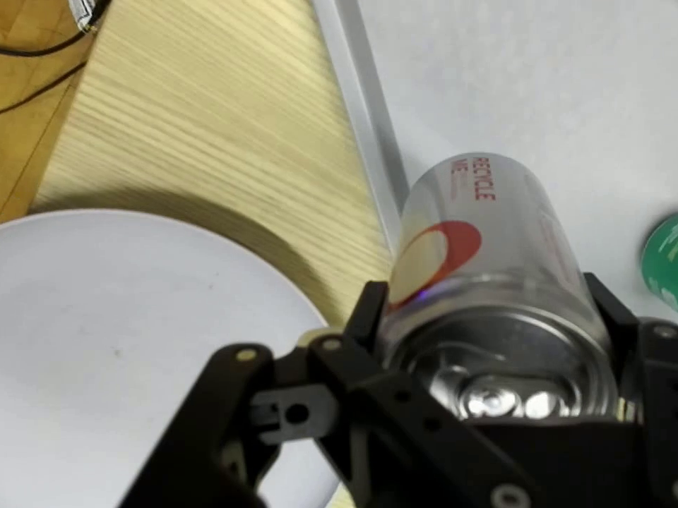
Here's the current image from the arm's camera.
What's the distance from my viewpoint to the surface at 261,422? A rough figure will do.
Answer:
10 centimeters
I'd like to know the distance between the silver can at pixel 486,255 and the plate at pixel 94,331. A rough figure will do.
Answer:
25 centimeters
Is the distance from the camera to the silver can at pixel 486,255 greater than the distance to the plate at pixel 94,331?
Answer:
no
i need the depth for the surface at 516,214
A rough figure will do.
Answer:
15 centimeters
